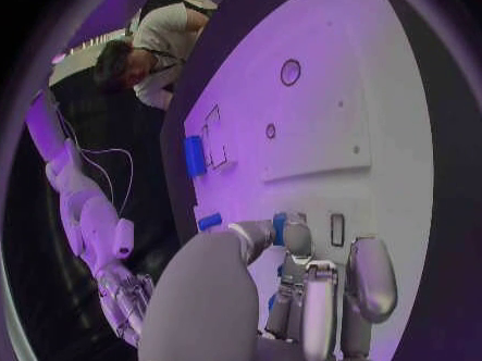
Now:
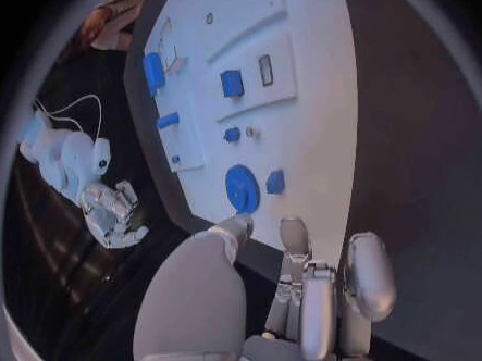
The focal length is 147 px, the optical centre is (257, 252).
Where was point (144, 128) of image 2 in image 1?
[176, 200]
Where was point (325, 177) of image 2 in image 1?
[375, 332]
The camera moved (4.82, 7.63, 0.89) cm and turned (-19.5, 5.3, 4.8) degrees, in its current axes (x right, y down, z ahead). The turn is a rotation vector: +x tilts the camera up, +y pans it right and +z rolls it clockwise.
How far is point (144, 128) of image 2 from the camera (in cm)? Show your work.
Same point in image 1: (176, 200)
Lens distortion: too large to triangulate
Estimated depth ≈ 32.2 cm
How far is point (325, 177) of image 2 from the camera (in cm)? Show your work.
Same point in image 1: (375, 332)
Lens distortion: too large to triangulate
Estimated depth ≈ 13.8 cm
